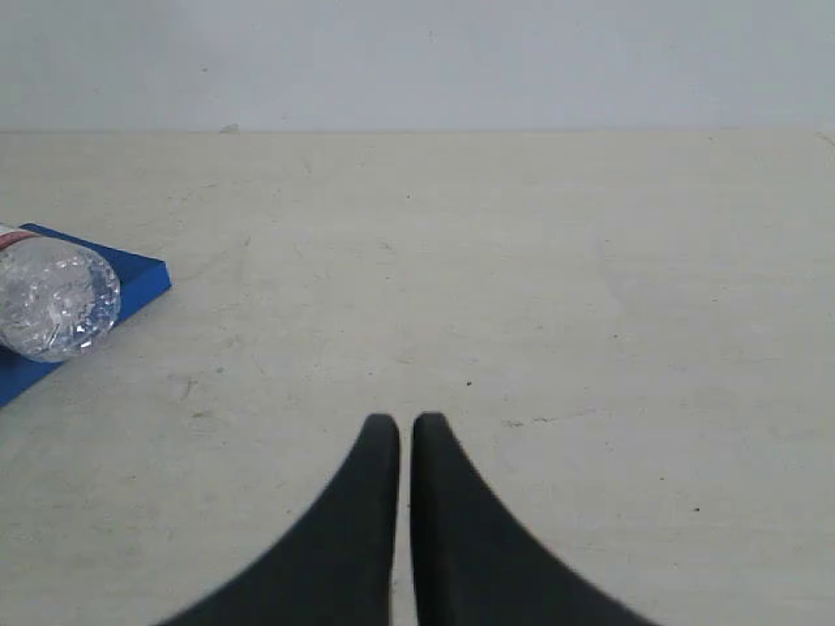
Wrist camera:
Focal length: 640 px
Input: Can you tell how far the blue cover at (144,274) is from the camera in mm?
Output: Roughly 421 mm.
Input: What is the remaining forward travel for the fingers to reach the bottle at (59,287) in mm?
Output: Roughly 220 mm.
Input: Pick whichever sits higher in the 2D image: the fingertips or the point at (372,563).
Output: The fingertips.
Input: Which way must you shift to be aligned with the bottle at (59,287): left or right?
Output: Left.
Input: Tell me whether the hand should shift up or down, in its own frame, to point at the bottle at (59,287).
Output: Down.
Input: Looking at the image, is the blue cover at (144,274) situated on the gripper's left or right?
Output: Left.
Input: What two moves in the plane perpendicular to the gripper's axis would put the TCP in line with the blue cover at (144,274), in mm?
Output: Left by 173 mm, down by 68 mm.
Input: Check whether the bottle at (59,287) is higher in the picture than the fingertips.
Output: Yes.
